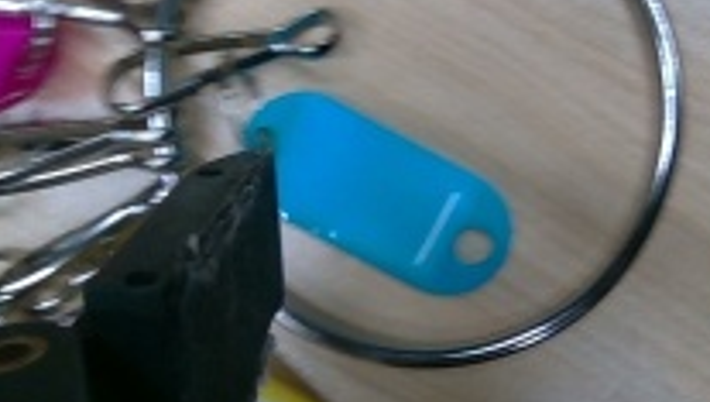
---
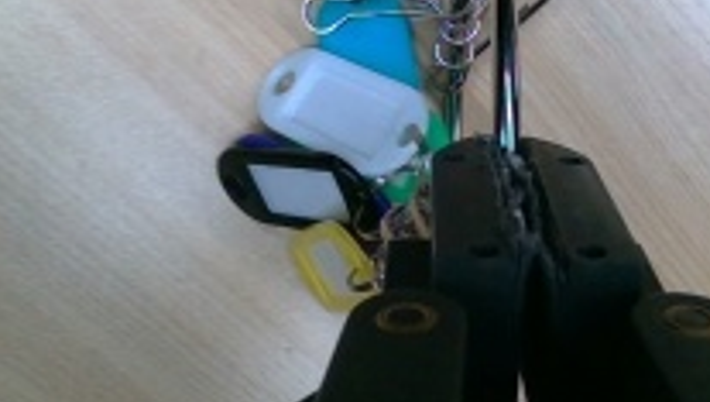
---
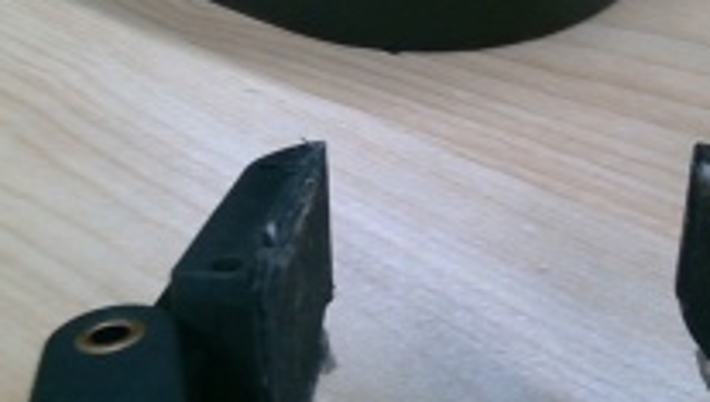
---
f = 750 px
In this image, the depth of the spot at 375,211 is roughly 14.5 centimeters.
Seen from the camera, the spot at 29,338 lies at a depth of 13.2 centimeters.
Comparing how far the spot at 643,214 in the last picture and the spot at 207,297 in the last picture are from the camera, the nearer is the spot at 207,297 in the last picture.
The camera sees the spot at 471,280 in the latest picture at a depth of 13.6 centimeters.
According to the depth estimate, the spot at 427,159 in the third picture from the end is 12.3 centimeters from the camera.
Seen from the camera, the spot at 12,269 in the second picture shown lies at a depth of 19.4 centimeters.
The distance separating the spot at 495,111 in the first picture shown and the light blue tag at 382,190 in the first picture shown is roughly 2.3 centimeters.
